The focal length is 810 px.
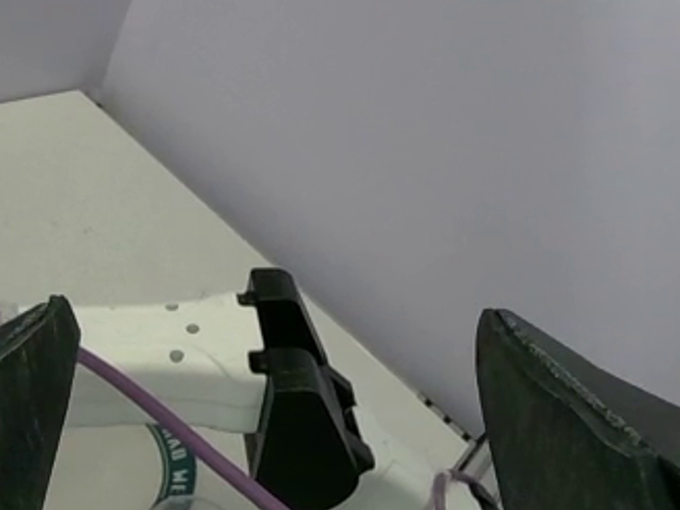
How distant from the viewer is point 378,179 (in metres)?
0.967

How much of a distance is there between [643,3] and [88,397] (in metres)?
0.628

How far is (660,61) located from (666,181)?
0.385 ft

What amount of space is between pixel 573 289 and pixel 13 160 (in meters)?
0.653

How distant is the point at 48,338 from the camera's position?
0.133m

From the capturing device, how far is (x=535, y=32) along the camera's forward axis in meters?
0.822

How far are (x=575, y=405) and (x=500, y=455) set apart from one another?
3.8 cm

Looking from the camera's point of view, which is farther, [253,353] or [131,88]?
[131,88]

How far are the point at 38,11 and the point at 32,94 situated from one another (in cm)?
13.1

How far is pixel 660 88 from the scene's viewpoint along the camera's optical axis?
78.0cm

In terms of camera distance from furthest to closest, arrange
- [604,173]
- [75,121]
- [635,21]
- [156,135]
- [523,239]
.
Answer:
[156,135] > [75,121] > [523,239] > [604,173] > [635,21]

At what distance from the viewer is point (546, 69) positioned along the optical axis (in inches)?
32.62

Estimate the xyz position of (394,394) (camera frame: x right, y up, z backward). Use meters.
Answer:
(0.063, -0.163, -0.961)

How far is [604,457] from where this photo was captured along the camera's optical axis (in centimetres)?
8.7

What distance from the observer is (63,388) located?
14.2 cm

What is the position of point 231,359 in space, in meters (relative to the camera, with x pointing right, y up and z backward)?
(-0.056, -0.053, -0.417)

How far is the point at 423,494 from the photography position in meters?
0.554

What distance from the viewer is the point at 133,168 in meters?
1.035

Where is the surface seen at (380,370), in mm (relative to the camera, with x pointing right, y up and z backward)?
(47, -137, -978)

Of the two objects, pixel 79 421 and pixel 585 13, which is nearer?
pixel 79 421

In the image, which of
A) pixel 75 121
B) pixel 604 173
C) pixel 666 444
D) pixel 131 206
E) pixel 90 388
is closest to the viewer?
pixel 666 444

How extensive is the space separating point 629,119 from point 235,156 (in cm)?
49.7

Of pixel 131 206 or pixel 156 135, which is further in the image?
pixel 156 135
